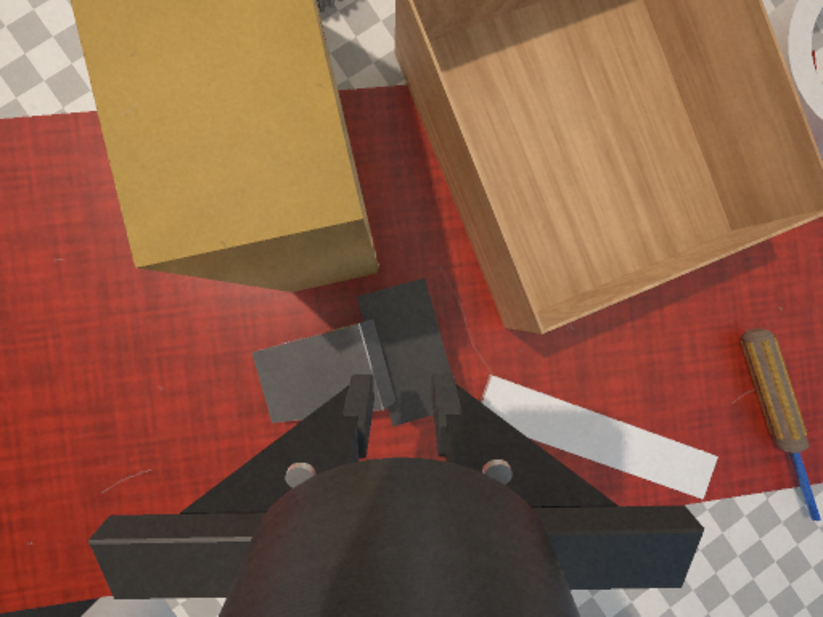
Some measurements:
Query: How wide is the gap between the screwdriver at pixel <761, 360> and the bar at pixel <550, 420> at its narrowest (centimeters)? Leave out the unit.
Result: 3.6
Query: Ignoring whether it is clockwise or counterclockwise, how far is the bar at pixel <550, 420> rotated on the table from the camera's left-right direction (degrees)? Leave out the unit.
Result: 20
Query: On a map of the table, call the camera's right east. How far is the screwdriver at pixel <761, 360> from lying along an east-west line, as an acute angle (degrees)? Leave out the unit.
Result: 71
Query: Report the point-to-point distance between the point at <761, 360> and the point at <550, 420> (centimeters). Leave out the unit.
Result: 12.7
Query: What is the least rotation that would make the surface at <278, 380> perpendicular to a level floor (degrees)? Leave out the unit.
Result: 60
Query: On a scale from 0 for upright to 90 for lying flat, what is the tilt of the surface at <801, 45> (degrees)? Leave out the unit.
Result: 90
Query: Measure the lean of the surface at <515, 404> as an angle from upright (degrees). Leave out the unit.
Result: 90
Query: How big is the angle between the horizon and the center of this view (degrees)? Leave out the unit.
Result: 87
